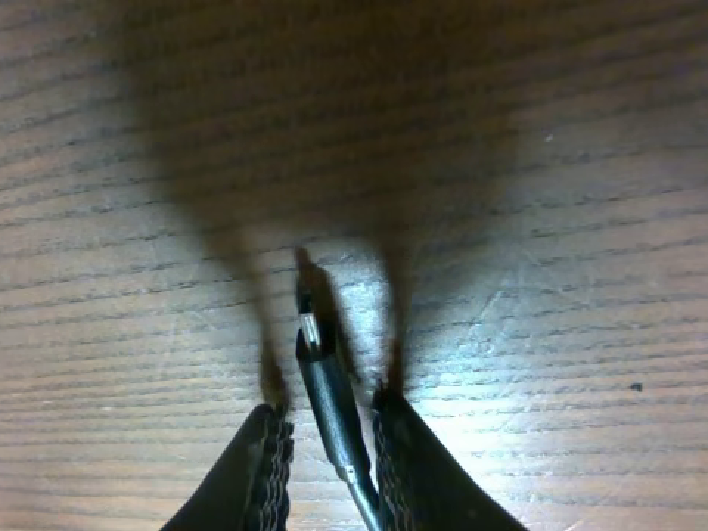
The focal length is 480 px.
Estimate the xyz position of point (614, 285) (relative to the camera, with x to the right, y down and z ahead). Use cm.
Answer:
(3.9, 0.3, 7.5)

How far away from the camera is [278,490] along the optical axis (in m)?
0.089

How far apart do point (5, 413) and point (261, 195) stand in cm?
8.5

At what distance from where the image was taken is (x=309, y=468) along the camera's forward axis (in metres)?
0.109

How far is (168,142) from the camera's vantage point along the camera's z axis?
0.204ft

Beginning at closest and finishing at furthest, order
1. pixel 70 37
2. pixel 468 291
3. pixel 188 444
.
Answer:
1. pixel 70 37
2. pixel 468 291
3. pixel 188 444

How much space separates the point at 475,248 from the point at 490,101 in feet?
0.070

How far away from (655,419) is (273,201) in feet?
0.269

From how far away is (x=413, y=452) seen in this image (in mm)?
71

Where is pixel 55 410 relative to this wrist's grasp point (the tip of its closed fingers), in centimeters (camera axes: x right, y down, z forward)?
(-5.7, -0.3, 0.4)

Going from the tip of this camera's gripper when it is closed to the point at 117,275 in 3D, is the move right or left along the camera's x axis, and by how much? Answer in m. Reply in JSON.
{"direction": "left", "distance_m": 0.031}

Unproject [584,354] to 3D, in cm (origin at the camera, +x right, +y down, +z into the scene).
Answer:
(3.9, 1.5, 8.4)

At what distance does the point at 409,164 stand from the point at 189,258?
37mm

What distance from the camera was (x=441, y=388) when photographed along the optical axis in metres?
0.090

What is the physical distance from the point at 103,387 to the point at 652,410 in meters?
0.106

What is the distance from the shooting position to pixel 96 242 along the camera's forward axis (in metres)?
0.072

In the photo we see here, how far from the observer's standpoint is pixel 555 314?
79 millimetres

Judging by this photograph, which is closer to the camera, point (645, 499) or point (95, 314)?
point (95, 314)

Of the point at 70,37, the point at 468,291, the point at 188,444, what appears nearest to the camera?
the point at 70,37

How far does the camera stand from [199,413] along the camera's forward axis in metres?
0.098

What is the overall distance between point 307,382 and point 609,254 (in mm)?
52

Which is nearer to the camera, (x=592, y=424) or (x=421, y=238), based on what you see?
(x=421, y=238)

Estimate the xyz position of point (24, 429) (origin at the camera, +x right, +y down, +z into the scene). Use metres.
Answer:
(-0.076, 0.038, 0.104)

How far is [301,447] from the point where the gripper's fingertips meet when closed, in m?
0.011

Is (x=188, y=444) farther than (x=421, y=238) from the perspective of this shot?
Yes

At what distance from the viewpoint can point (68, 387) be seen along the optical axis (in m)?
0.094

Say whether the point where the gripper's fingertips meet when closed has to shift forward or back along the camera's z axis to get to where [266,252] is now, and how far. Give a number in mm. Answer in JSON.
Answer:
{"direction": "back", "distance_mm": 22}
